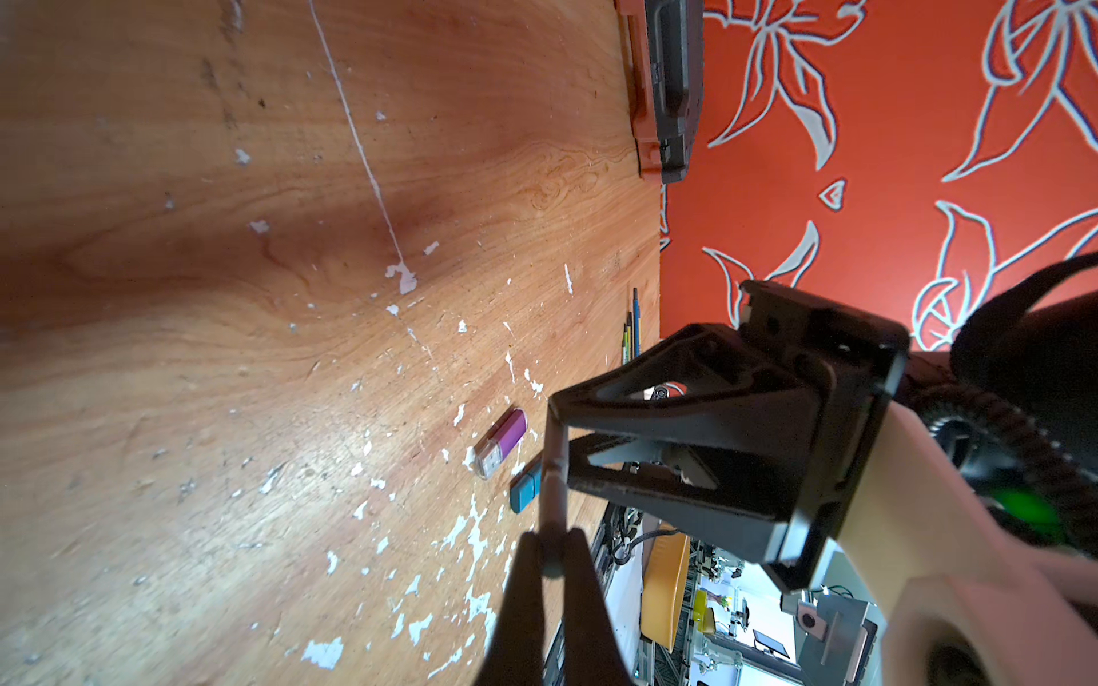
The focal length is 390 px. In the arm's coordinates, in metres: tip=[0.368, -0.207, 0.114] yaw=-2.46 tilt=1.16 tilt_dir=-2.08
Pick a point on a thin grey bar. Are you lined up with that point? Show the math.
Thin grey bar: pixel (556, 470)
Spot straight below the gripper: (314, 473)
Gap right in the picture ≈ 0.020 m
Gap up in the picture ≈ 0.008 m
Picture right, in the arm's axes = (cos(yaw), sin(yaw)) = (cos(-2.46), sin(-2.46)) = (-0.777, -0.630)
Picture up, in the arm's axes = (-sin(yaw), cos(yaw)) = (0.630, -0.777)
Move = gap right * picture right + gap up * picture up = 0.020 * (-0.777, -0.630) + 0.008 * (0.630, -0.777) = (-0.010, -0.019) m
New position = tip + move = (0.368, -0.207) + (-0.010, -0.019) = (0.358, -0.226) m
Distance to move = sqrt((-0.010)^2 + (-0.019)^2) = 0.021 m
Lined up (within 0.02 m)? 0.021 >= 0.02, so no
